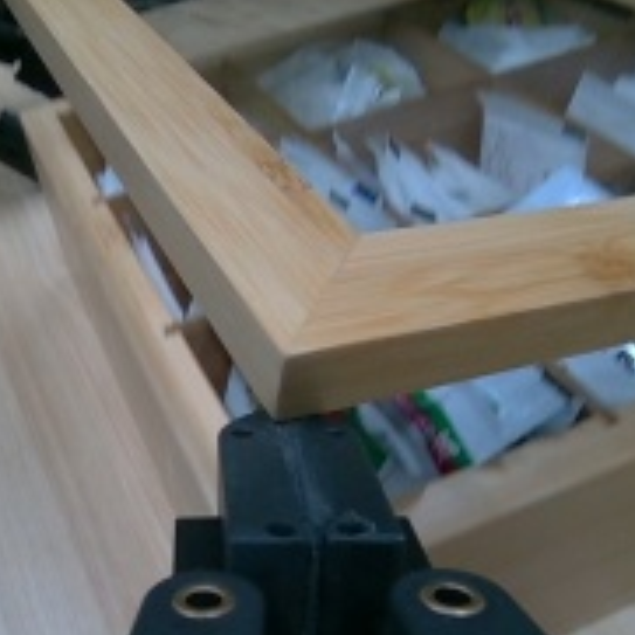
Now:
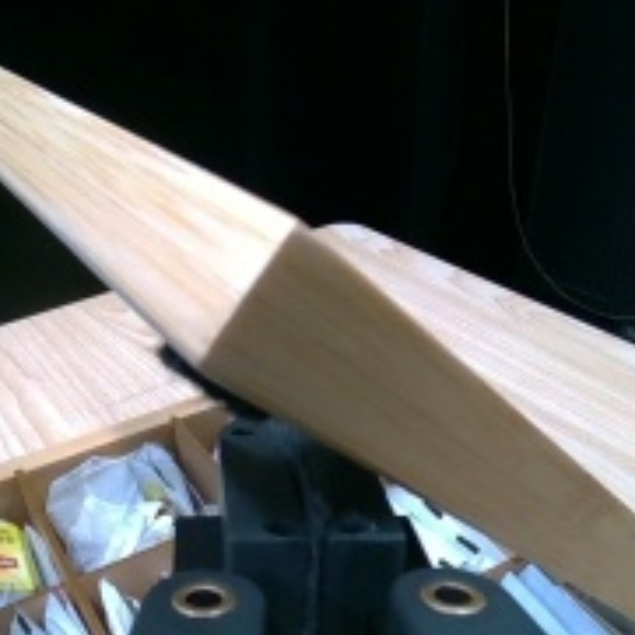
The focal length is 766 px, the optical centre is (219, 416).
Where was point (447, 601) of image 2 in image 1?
on the gripper
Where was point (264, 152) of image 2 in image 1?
out of view
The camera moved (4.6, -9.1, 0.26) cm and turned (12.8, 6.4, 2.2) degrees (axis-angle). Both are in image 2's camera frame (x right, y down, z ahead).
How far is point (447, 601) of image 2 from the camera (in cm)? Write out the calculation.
Match in image 1: it moves with the camera, so can't triangulate
Estimated depth ≈ 7.1 cm
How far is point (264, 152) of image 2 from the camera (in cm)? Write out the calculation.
Match in image 1: out of view, so can't triangulate
Estimated depth ≈ 133.2 cm
